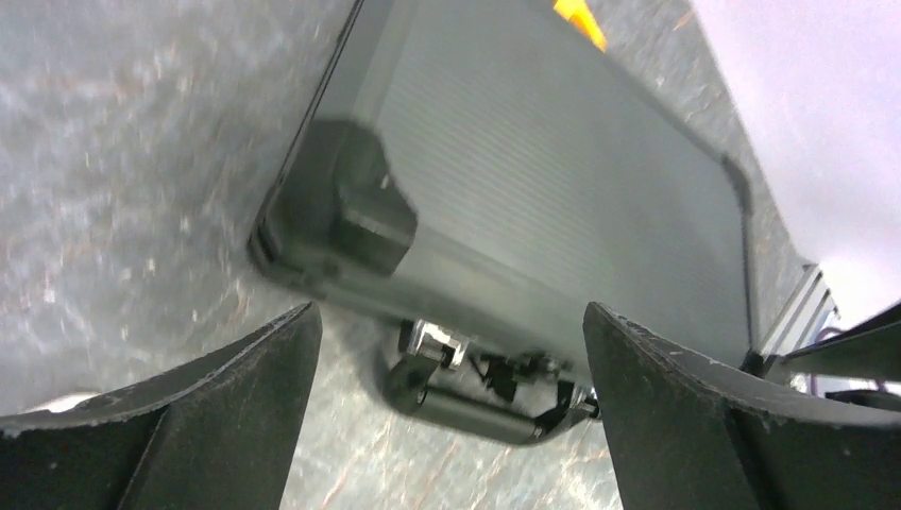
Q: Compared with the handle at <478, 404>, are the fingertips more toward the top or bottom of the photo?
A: The fingertips are nearer the top of the photo than the handle at <478, 404>.
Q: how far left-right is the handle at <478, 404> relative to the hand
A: The side-to-side move that centers the gripper on the handle at <478, 404> is 0.015 m to the right.
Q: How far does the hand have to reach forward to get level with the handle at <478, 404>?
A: In the gripper's forward direction, the gap from the tips to the handle at <478, 404> measures 0.032 m.
